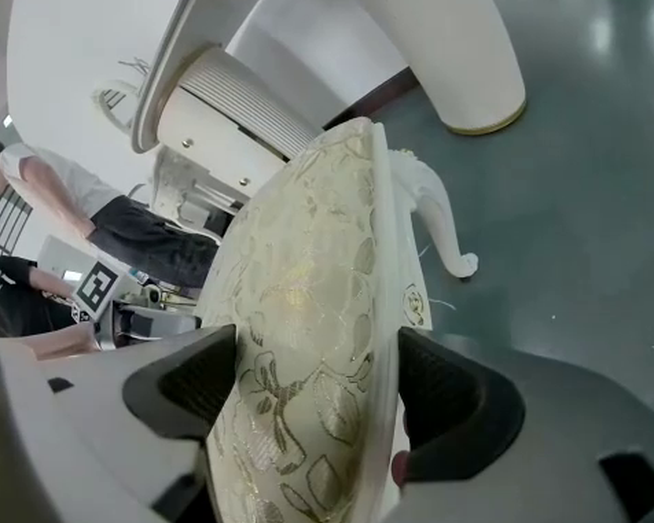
**distance from camera to the point at (135,159)?
Options: 1930 millimeters | 1102 millimeters**
1102 millimeters

**Kindly provide the distance between the point at (169,59) and the point at (407,91).
Options: 1831 millimeters | 892 millimeters | 434 millimeters | 3759 millimeters**
892 millimeters

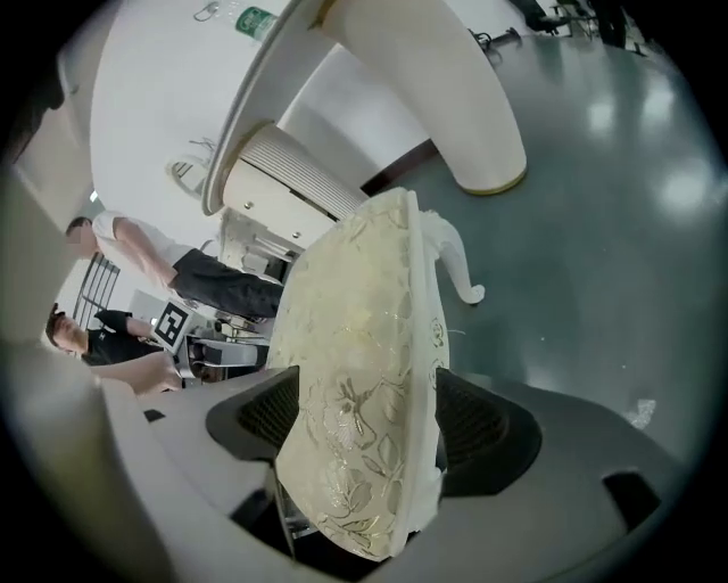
**distance from camera to the point at (339,173)?
Options: 1551 millimeters | 910 millimeters**
910 millimeters

**Kindly provide the distance between the point at (303,237) and the point at (518,310).
Options: 413 millimeters | 741 millimeters | 1330 millimeters**
741 millimeters

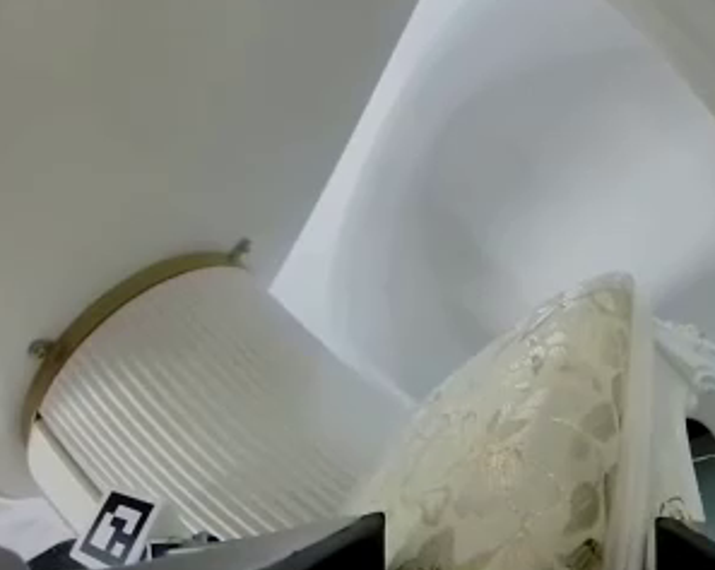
**distance from camera to the point at (711,256)?
Options: 306 millimeters | 163 millimeters**
306 millimeters

**Kindly provide the distance between the point at (225,82) and the point at (338,398).
Options: 303 millimeters | 612 millimeters | 1238 millimeters | 2503 millimeters**
303 millimeters

